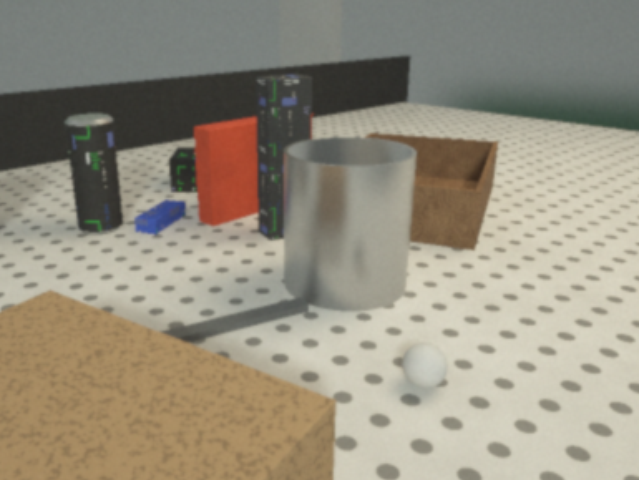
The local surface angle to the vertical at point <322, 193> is 0 degrees.
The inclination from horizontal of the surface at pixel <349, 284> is 90 degrees.
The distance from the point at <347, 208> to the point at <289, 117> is 19 centimeters.
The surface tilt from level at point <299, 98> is 90 degrees.
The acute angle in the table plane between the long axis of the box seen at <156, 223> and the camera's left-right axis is 74 degrees.
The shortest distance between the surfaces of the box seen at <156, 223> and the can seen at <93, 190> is 2 centimeters.
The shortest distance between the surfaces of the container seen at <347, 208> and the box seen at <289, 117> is 7 centimeters.
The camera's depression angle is 21 degrees.
